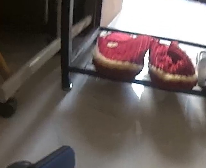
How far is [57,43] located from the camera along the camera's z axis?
0.611m

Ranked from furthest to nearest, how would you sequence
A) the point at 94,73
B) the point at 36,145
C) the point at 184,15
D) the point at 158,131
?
the point at 184,15
the point at 94,73
the point at 158,131
the point at 36,145

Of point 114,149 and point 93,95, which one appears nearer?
point 114,149

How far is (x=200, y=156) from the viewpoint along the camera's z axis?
1.322 ft

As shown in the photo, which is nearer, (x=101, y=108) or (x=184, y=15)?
(x=101, y=108)

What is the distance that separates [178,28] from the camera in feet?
3.559

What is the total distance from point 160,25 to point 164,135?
745mm

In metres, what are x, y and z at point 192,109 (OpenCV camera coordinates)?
(0.207, 0.059, 0.527)

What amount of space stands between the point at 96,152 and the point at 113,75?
172mm

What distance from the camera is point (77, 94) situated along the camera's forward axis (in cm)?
55.4

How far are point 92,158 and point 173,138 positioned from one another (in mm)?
167

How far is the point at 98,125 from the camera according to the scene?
0.467 metres

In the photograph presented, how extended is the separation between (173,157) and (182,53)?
24.2cm

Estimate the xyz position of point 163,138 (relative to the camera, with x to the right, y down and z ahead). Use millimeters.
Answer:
(115, 106, 444)

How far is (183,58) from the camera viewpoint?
50.8 centimetres

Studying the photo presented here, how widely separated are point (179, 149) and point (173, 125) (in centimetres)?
6.9

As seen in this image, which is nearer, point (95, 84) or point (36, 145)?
point (36, 145)

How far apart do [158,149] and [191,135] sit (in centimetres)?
8.7

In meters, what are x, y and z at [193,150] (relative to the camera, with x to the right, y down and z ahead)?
(0.168, 0.126, 0.417)

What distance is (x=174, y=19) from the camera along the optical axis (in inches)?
47.03

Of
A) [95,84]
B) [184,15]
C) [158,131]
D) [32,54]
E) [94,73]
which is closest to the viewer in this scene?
[158,131]

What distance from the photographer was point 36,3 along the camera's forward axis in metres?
0.638

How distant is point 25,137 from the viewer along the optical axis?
1.398 feet
